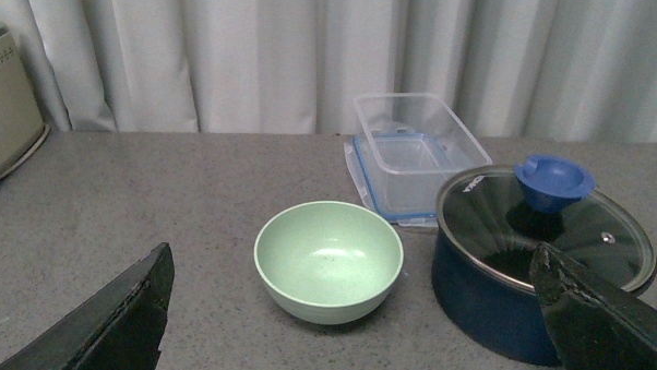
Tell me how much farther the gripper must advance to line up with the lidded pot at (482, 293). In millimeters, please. The lidded pot at (482, 293): 169mm.
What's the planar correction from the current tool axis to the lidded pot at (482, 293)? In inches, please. The in-plane displacement from the gripper axis to the lidded pot at (482, 293) amounts to 5in to the right and 8in down.
